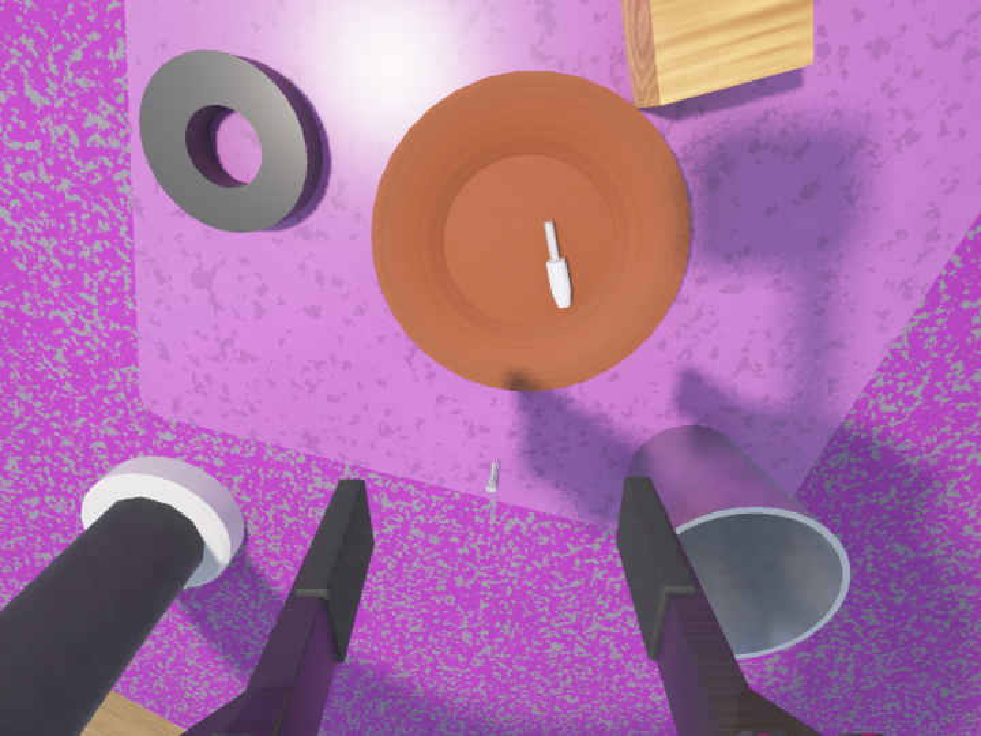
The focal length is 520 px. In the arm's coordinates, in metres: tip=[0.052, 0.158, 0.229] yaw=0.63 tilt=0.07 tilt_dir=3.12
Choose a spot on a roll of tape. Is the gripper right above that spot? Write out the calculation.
Roll of tape: pixel (190, 153)
Going straight down, the gripper lands at: (509, 323)
Gap right in the picture ~ -0.135 m
Gap up in the picture ~ 0.080 m
Picture right, in the arm's axes = (cos(yaw), sin(yaw)) = (cos(0.63), sin(0.63)) = (0.808, 0.589)
Picture up, in the arm's axes = (-sin(yaw), cos(yaw)) = (-0.589, 0.808)
Move = gap right * picture right + gap up * picture up = -0.135 * (0.808, 0.589) + 0.080 * (-0.589, 0.808) = (-0.156, -0.015) m
Goal = tip + move = (0.052, 0.158) + (-0.156, -0.015) = (-0.104, 0.143) m
Length of the move = sqrt((-0.156)**2 + (-0.015)**2) = 0.157 m
Lined up (within 0.02 m)? 0.157 >= 0.02, so no
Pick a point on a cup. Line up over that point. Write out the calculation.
Cup: pixel (745, 555)
Going straight down, the gripper lands at: (509, 323)
Gap right in the picture ~ 0.124 m
Gap up in the picture ~ -0.112 m
Picture right, in the arm's axes = (cos(yaw), sin(yaw)) = (cos(0.63), sin(0.63)) = (0.808, 0.589)
Picture up, in the arm's axes = (-sin(yaw), cos(yaw)) = (-0.589, 0.808)
Move = gap right * picture right + gap up * picture up = 0.124 * (0.808, 0.589) + (-0.112) * (-0.589, 0.808) = (0.166, -0.017) m
Goal = tip + move = (0.052, 0.158) + (0.166, -0.017) = (0.218, 0.141) m
Length of the move = sqrt(0.166**2 + (-0.017)**2) = 0.167 m
Lined up already (within 0.02 m)? 0.167 >= 0.02, so no
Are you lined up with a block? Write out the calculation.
Block: pixel (711, 44)
Going straight down, the gripper lands at: (509, 323)
Gap right in the picture ~ 0.066 m
Gap up in the picture ~ 0.113 m
Picture right, in the arm's axes = (cos(yaw), sin(yaw)) = (cos(0.63), sin(0.63)) = (0.808, 0.589)
Picture up, in the arm's axes = (-sin(yaw), cos(yaw)) = (-0.589, 0.808)
Move = gap right * picture right + gap up * picture up = 0.066 * (0.808, 0.589) + 0.113 * (-0.589, 0.808) = (-0.013, 0.130) m
Goal = tip + move = (0.052, 0.158) + (-0.013, 0.130) = (0.039, 0.288) m
Length of the move = sqrt((-0.013)**2 + 0.130**2) = 0.131 m
Lined up (within 0.02 m)? 0.131 >= 0.02, so no
